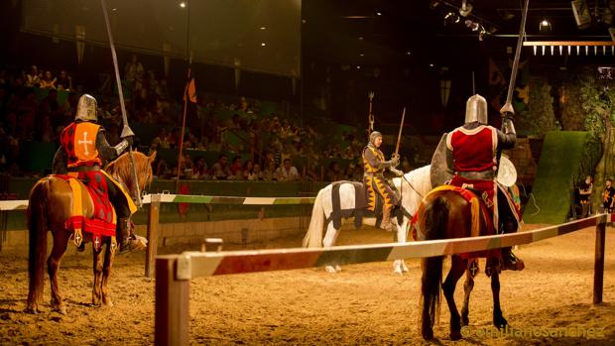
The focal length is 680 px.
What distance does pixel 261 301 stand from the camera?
283 inches

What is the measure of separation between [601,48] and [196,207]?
47.1 feet

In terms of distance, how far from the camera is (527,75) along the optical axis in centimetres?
2308

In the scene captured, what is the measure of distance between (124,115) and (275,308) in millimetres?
2464

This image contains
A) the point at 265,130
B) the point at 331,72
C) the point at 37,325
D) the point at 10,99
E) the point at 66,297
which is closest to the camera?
the point at 37,325

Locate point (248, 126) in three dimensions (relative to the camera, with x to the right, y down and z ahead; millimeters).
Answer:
(-1534, -1212, 17781)

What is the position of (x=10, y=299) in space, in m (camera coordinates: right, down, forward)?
(-2.84, 1.21, 6.54)

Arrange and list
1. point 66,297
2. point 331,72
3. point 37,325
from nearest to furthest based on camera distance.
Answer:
point 37,325, point 66,297, point 331,72

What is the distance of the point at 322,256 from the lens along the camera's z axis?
3250mm

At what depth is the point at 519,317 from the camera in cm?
623

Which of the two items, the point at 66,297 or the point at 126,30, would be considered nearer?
the point at 66,297

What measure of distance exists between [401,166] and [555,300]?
49.9 feet

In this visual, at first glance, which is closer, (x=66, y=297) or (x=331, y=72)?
(x=66, y=297)

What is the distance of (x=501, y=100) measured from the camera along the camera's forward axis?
24266 mm

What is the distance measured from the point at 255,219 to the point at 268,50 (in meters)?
6.93

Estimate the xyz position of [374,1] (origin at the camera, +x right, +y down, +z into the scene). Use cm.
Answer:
(178, -455, 1816)

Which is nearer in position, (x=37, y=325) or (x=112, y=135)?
(x=37, y=325)

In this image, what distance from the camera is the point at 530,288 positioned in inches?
329

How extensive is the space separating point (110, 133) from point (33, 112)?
1.51 meters

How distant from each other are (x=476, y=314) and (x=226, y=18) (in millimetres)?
13611

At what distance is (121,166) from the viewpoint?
7.17 m

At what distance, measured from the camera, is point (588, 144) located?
22.0 m

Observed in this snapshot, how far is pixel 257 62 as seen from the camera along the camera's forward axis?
62.9 ft
